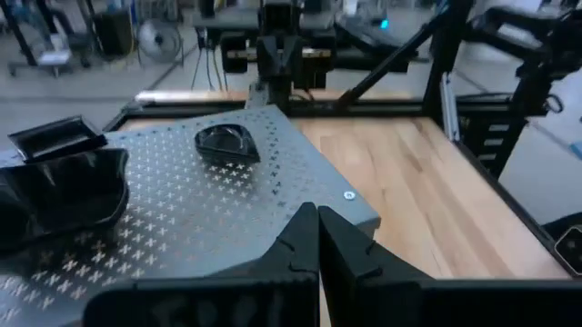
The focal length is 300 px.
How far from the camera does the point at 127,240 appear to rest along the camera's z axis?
244mm

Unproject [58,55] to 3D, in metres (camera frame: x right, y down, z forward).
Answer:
(-2.829, -1.334, 3.506)

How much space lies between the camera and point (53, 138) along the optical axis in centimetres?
29.6

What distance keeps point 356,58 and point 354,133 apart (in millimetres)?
377

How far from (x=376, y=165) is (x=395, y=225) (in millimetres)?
159

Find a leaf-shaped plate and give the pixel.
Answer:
(227, 143)

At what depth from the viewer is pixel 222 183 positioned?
1.008 feet

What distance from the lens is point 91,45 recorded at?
360.8 centimetres

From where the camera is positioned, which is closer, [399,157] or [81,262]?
[81,262]

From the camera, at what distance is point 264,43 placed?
0.503m

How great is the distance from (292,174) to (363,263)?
0.257 m

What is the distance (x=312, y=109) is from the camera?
0.729 metres

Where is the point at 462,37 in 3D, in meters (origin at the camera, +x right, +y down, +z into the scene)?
(0.367, -0.280, 0.634)

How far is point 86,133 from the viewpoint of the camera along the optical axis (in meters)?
0.308

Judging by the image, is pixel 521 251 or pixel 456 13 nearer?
pixel 521 251

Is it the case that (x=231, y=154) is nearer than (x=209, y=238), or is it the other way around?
(x=209, y=238)

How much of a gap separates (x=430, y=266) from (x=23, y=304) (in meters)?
0.427

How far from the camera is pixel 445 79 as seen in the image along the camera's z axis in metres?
0.660
